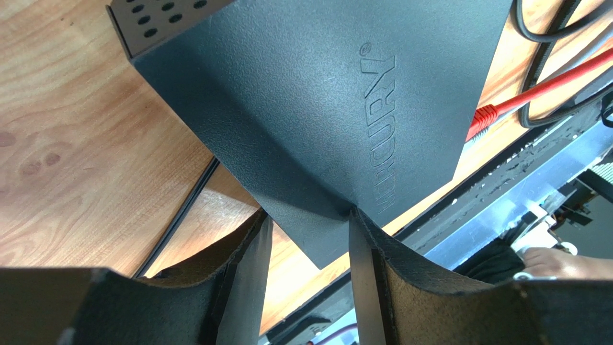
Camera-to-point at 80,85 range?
0.074 m
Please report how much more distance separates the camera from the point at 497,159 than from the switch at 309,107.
0.240 m
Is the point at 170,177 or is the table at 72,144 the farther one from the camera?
the point at 170,177
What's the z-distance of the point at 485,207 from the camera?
0.418 m
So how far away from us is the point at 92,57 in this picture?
0.071 m
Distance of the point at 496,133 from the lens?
0.254 m
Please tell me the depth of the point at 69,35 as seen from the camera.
0.066 m
